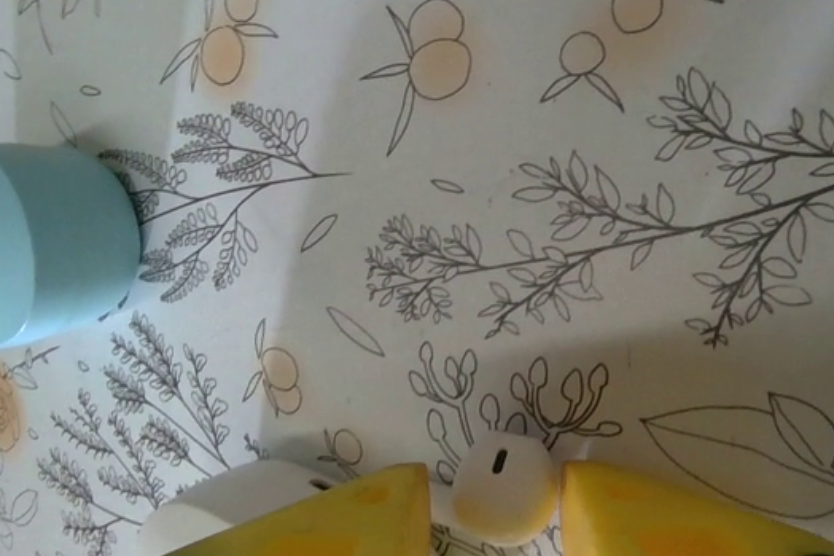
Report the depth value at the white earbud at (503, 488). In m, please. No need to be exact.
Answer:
0.09
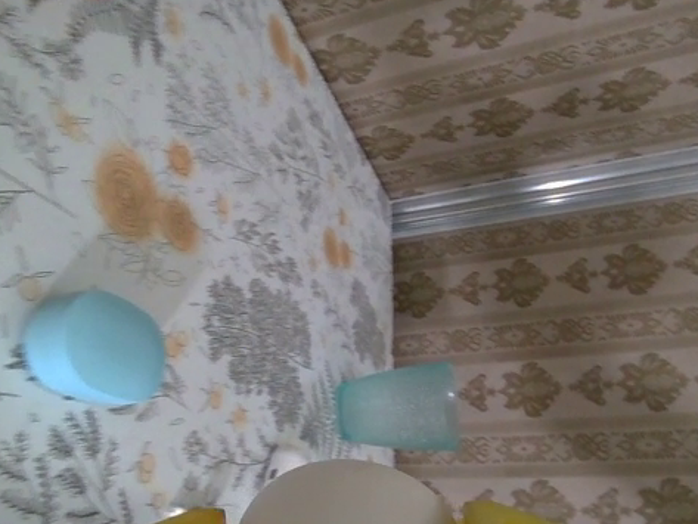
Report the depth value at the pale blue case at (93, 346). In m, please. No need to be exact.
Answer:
0.21
